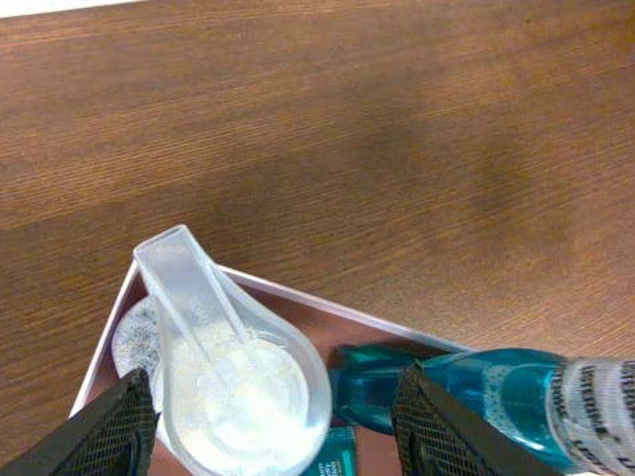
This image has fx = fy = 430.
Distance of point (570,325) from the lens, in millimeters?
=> 331 millimeters.
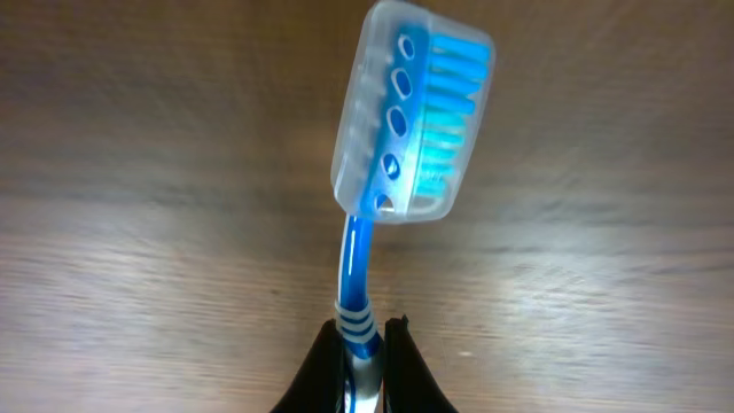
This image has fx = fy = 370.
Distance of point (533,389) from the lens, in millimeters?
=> 130 millimeters.
